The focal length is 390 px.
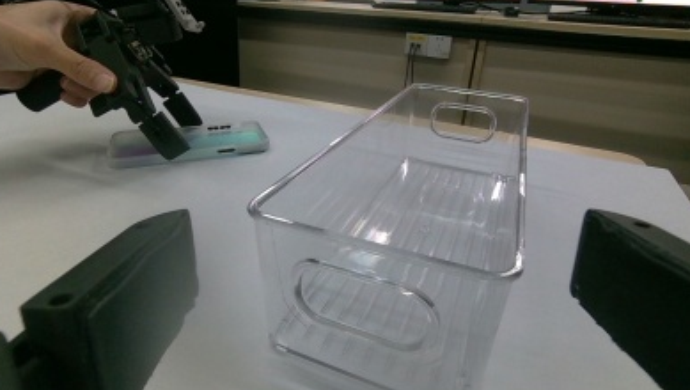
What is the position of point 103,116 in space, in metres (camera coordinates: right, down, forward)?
(-0.289, -0.095, 0.463)

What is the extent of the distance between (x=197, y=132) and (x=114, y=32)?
4.46 inches

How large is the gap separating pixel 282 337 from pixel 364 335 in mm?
44

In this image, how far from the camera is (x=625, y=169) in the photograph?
0.377m

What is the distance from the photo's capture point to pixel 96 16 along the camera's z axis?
30.6 centimetres

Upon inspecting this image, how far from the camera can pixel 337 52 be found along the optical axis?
1599mm

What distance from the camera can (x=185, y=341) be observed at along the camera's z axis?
18.2 centimetres

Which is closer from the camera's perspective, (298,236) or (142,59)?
(298,236)

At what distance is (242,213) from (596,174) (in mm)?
328

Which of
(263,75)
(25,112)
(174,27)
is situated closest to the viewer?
(174,27)

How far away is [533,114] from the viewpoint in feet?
4.723

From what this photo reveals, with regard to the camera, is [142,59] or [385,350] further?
[142,59]

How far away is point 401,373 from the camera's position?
15.6 cm

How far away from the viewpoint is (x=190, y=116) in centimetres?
41.8

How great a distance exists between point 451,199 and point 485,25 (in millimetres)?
960

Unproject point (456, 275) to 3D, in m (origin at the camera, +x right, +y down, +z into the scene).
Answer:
(0.035, 0.026, 0.121)

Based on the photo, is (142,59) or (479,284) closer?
(479,284)

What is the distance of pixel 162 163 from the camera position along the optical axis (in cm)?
35.1

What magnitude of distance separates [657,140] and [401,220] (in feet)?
4.880

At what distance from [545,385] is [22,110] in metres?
0.597

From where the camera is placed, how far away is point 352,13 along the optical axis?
140.7 cm

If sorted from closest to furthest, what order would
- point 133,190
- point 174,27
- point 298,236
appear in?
point 298,236 < point 133,190 < point 174,27

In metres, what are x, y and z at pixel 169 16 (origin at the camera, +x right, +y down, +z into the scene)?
(-0.150, -0.152, 0.329)
